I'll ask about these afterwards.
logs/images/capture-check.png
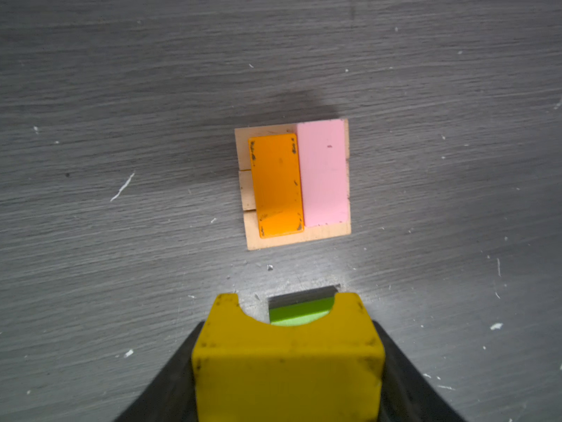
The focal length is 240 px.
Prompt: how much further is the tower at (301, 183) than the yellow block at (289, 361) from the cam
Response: About 7.2 centimeters.

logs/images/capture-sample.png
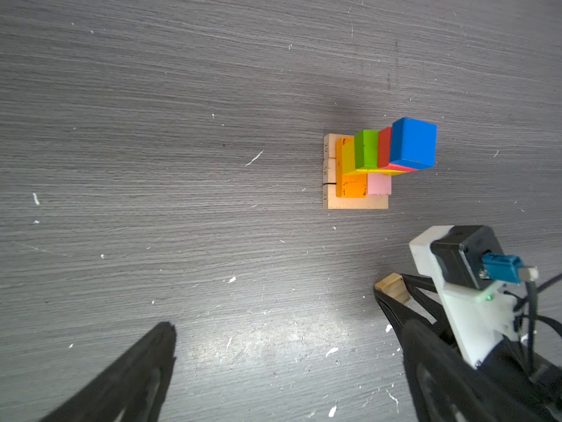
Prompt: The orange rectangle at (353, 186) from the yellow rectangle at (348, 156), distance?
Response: Somewhere around 3.3 centimeters.

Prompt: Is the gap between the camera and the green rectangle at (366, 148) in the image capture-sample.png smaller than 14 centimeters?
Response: No

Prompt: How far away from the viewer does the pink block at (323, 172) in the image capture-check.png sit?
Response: It's roughly 14.4 centimeters from the lens.

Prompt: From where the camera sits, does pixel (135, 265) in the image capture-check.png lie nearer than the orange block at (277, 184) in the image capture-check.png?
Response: No

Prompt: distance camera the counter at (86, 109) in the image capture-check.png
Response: About 14.7 centimeters from the camera.

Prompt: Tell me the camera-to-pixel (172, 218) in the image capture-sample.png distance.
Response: The depth is 22.7 centimeters.

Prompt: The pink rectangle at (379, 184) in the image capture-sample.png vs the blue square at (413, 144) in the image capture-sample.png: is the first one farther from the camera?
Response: Yes

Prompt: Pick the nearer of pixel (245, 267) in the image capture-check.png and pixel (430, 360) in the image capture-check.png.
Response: Pixel (245, 267) in the image capture-check.png sits closer.

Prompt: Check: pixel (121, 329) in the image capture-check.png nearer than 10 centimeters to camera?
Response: No

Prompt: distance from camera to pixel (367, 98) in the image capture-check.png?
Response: About 16.7 centimeters.

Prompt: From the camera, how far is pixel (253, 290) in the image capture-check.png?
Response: 18.5 centimeters or so.

